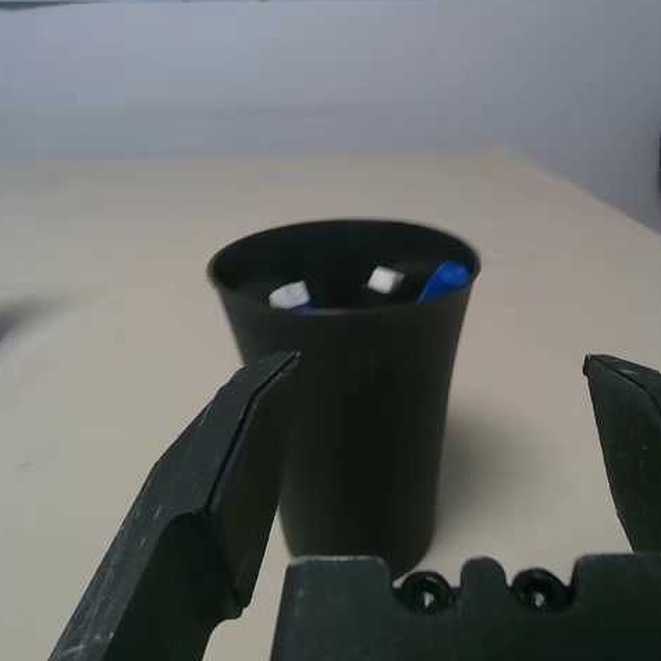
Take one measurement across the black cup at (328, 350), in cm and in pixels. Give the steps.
Real size ≈ 12.6 cm
Endpoints: (293, 552), (352, 221)
Size in the image = √((352 − 293)² + (552 − 221)²) = 336 px
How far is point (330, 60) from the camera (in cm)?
130.6
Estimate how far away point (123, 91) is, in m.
1.276
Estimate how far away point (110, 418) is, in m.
0.290
